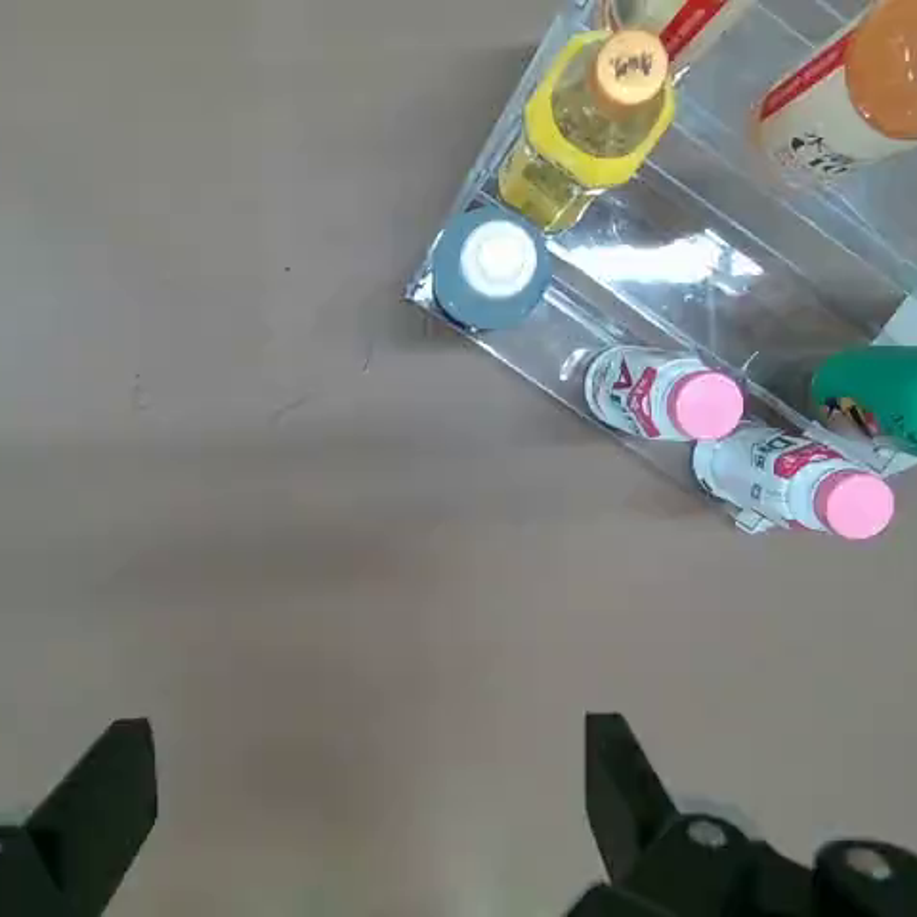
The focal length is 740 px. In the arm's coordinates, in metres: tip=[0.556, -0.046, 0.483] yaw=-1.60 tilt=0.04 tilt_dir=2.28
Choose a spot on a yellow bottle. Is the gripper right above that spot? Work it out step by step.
Yellow bottle: pixel (598, 113)
Spot straight below the gripper: (427, 444)
Offset right in the picture ≈ 0.079 m
Offset up in the picture ≈ 0.176 m
Picture right, in the arm's axes = (cos(yaw), sin(yaw)) = (cos(-1.60), sin(-1.60)) = (-0.029, -1.000)
Picture up, in the arm's axes = (-sin(yaw), cos(yaw)) = (1.000, -0.029)
Move = offset right * picture right + offset up * picture up = 0.079 * (-0.029, -1.000) + 0.176 * (1.000, -0.029) = (0.174, -0.084) m
Target = tip + move = (0.556, -0.046) + (0.174, -0.084) = (0.730, -0.130) m
Length of the move = sqrt(0.174^2 + (-0.084)^2) = 0.193 m
Lined up (within 0.02 m)? 0.193 >= 0.02, so no
